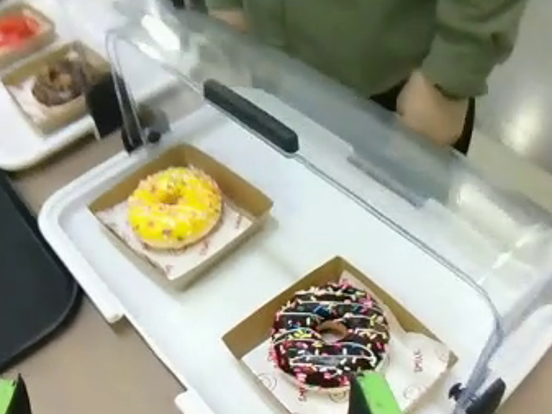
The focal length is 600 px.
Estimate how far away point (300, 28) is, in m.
0.653
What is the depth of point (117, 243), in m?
0.634
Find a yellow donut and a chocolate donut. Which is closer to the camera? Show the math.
Yellow donut: at (177, 205), depth ≈ 61.1 cm
Chocolate donut: at (336, 308), depth ≈ 47.3 cm
Comparison: 47.3 < 61.1
Answer: chocolate donut
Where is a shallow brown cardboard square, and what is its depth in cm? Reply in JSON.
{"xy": [243, 193], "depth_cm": 61.0}
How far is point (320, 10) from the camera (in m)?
0.617
